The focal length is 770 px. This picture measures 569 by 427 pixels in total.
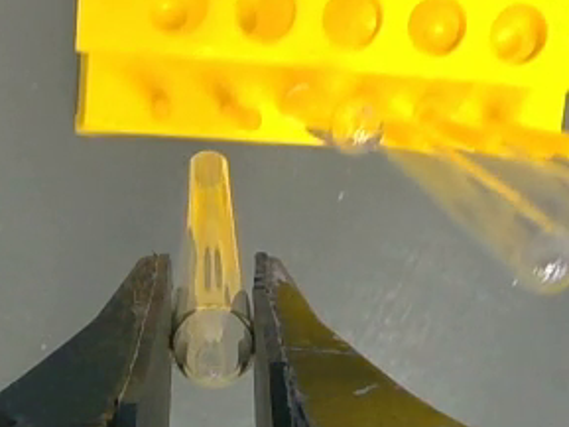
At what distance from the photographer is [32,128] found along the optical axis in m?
0.355

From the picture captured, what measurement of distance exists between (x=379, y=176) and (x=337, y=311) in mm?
73

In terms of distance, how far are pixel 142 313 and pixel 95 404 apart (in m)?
0.031

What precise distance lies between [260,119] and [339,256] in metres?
0.084

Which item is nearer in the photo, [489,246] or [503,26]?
[503,26]

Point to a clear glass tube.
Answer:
(211, 229)

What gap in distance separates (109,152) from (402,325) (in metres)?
0.175

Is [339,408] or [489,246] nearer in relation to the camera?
[339,408]

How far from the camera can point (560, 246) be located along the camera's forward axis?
202 millimetres

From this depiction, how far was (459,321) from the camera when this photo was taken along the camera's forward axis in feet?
1.358

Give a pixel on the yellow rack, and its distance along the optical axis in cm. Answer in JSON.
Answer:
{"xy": [377, 20], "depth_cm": 28.6}

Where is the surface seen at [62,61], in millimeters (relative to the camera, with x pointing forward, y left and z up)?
(351, 105, 71)

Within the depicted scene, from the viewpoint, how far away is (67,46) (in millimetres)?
350

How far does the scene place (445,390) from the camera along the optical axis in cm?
42.0

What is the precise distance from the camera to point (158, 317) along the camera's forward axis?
0.110m

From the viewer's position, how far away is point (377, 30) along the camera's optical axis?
11.23 inches

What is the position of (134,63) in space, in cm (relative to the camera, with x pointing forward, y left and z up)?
(33.9, 6.7, 6.7)

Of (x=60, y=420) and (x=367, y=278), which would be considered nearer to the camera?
(x=60, y=420)

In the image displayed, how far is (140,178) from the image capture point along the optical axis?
369mm
